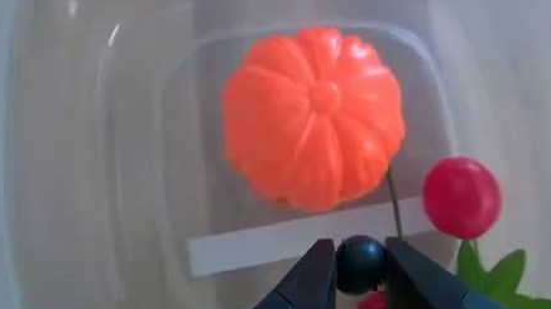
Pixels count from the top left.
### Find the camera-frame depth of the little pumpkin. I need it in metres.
Close to 0.106 m.

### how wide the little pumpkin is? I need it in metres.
About 0.051 m across.

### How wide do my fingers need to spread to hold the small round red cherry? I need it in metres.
Somewhere near 0.026 m.

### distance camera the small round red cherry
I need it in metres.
The depth is 0.132 m.

